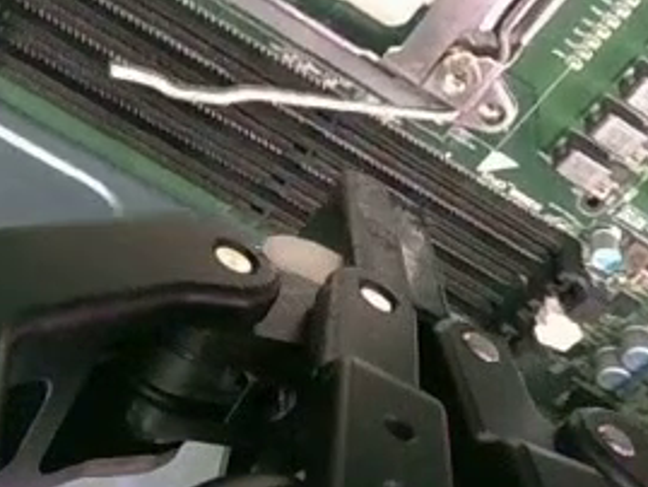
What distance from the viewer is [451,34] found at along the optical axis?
0.191 meters

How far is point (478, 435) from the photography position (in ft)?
0.346

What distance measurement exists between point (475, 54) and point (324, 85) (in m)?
0.034

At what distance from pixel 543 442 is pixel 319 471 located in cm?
3.9

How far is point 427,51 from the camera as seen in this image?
0.194m

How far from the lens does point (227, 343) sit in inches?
4.18

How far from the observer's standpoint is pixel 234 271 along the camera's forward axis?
0.108 m

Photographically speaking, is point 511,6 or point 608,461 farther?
point 511,6

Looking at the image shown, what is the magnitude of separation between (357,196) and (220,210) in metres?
0.090

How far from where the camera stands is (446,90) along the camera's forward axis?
199 millimetres

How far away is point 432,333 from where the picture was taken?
124 millimetres

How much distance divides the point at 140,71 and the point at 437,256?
81 millimetres

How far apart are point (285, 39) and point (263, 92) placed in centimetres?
1.3

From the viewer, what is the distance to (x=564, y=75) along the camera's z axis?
0.200 m

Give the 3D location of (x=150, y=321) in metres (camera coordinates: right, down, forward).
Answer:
(-0.018, 0.008, 0.098)

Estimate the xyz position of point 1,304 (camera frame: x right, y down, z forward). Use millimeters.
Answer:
(-29, 5, 84)

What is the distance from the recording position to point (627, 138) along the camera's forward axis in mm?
199

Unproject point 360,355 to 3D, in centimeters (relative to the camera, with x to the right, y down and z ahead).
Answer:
(0.4, 1.2, 10.4)

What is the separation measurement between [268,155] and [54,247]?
0.127 meters
